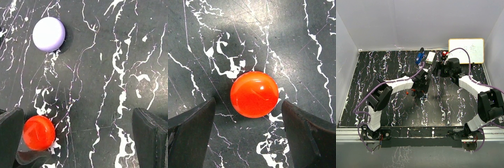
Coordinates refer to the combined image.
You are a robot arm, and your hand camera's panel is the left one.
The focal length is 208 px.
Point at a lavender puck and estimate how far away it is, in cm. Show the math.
Pixel: (49, 34)
Endpoints: (41, 50), (57, 18)
Size in pixels = √((57 - 41)² + (50 - 18)²) = 36 px
Physical size ≈ 4.9 cm
Distance = focal length · physical size / size in pixels = 208 · 4.9 / 36 = 28.3 cm
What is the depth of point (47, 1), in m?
0.314
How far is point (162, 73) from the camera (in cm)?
24.5
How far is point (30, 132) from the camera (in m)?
0.280
